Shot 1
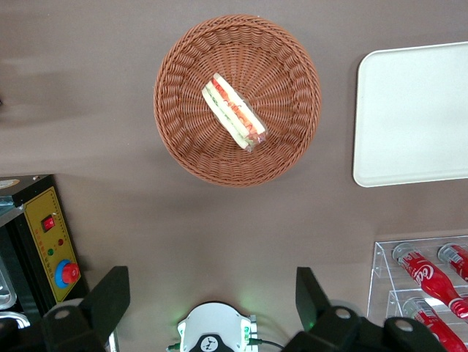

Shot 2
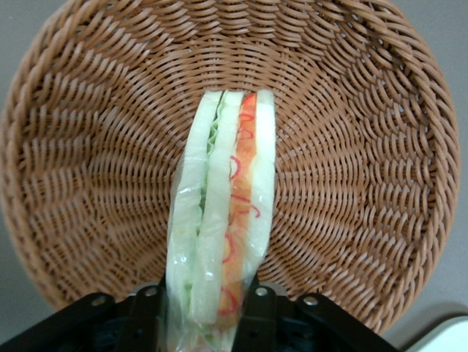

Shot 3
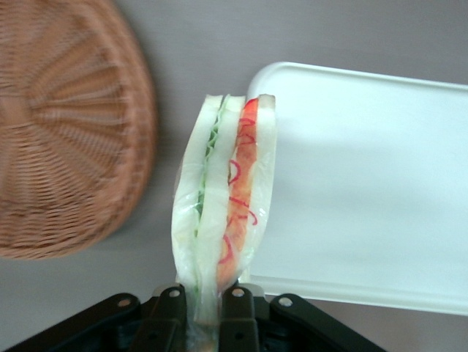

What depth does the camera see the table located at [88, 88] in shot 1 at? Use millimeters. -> 535
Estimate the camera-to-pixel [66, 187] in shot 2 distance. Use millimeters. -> 208
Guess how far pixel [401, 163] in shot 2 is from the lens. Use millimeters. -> 197
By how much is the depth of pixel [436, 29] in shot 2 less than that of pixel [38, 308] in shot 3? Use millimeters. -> 161
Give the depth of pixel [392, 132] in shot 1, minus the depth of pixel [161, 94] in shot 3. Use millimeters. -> 280
